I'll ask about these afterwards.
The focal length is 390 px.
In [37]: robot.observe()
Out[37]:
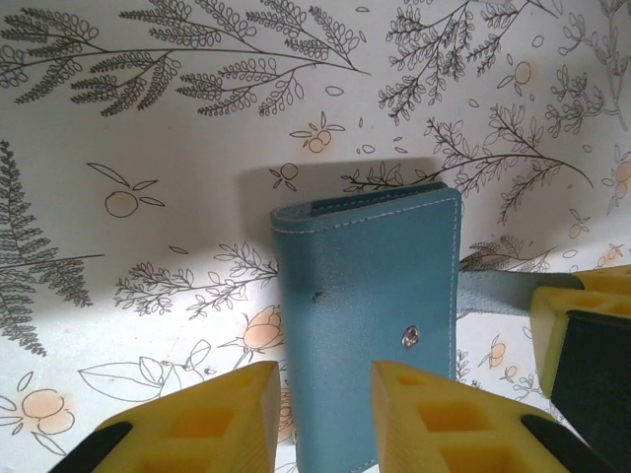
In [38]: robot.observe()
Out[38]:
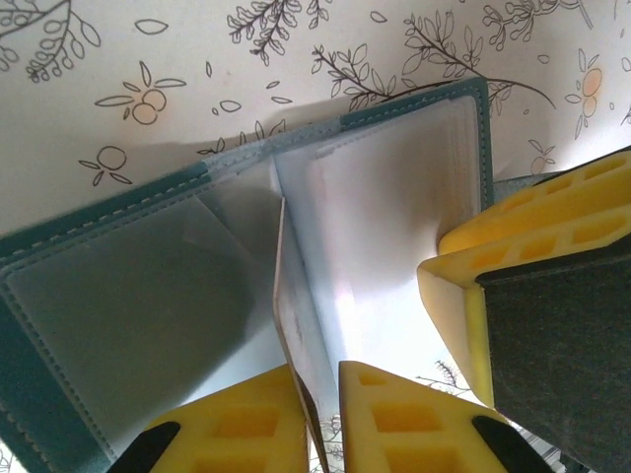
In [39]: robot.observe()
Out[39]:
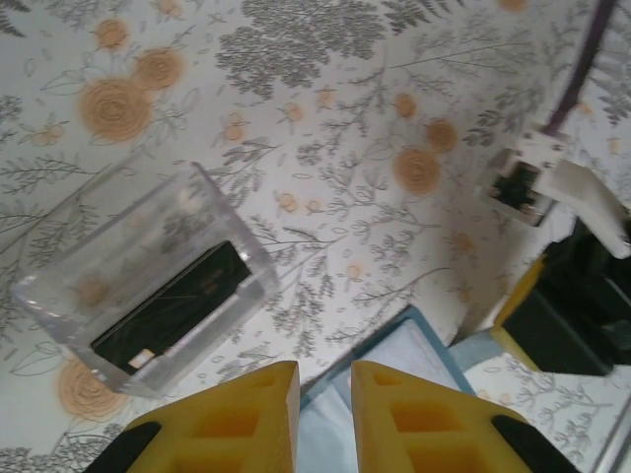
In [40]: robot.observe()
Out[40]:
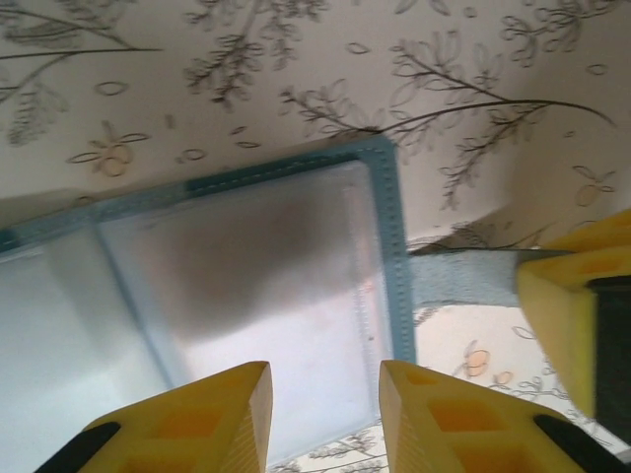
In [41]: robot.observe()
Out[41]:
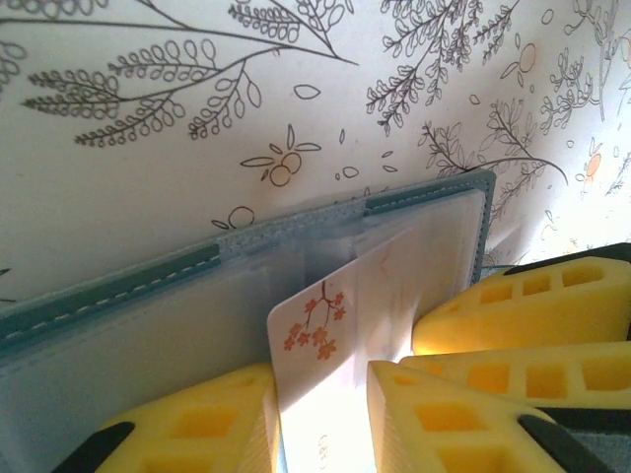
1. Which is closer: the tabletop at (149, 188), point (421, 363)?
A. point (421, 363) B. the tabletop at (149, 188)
B
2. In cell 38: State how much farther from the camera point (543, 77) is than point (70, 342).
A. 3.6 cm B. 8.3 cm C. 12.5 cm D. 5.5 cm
D
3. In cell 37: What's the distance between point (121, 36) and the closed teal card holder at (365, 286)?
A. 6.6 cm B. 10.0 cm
B
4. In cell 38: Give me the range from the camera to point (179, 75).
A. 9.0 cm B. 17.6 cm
A
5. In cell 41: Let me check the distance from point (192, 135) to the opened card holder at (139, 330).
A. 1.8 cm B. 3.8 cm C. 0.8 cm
B
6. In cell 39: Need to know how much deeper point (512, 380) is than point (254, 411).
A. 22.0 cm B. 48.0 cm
A
